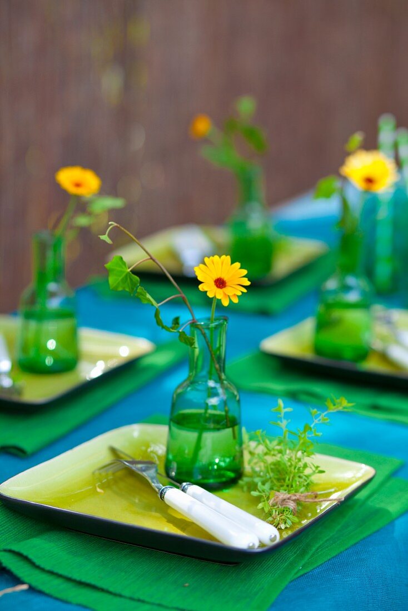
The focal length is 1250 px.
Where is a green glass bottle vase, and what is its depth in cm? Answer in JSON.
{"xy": [206, 416], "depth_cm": 111.4}
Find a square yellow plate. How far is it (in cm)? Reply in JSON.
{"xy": [218, 236], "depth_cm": 218.1}
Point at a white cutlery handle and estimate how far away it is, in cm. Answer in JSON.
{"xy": [209, 520], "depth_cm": 99.8}
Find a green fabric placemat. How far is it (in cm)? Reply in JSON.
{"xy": [249, 299], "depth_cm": 182.1}
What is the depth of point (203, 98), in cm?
287.8
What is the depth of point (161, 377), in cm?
149.3
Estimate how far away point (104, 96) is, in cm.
229.9
